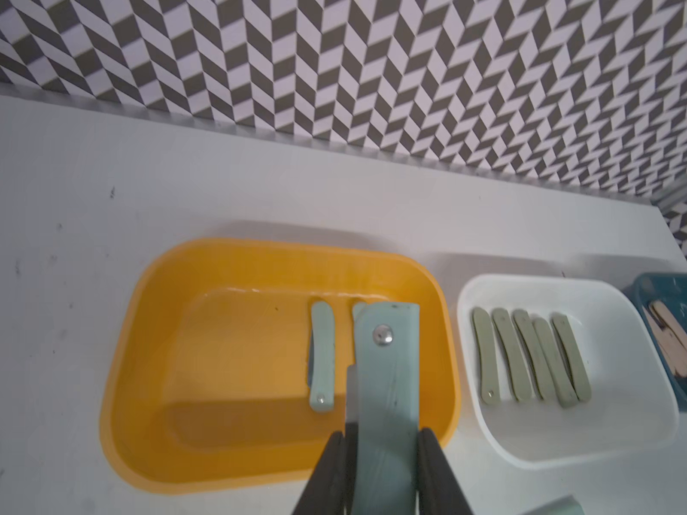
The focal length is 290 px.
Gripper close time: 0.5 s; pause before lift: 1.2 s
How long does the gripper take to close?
The gripper takes 0.5 s to close.
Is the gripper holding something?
Yes, it is.
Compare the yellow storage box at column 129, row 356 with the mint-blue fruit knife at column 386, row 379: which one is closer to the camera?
mint-blue fruit knife
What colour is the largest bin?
Yellow-orange
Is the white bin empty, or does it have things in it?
The white bin has several slim items in it.
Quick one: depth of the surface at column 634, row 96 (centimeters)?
42
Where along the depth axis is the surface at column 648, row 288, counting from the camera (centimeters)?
40
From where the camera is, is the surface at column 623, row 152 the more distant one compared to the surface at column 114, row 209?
Yes
